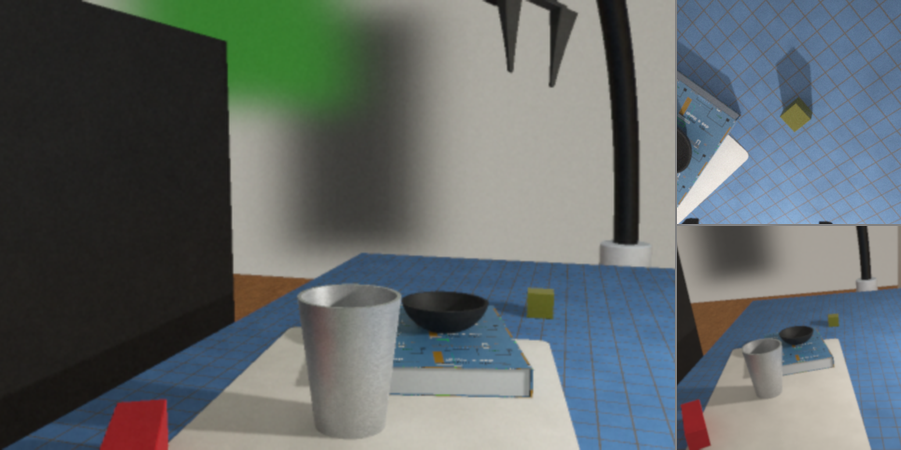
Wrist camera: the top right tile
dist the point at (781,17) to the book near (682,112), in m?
approx. 0.202 m
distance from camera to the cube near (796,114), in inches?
approx. 16.0 in
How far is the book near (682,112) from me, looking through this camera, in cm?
approx. 43.6 cm
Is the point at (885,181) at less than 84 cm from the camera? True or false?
true
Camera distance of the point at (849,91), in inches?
approx. 16.5 in
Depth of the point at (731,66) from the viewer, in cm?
approx. 42.9 cm
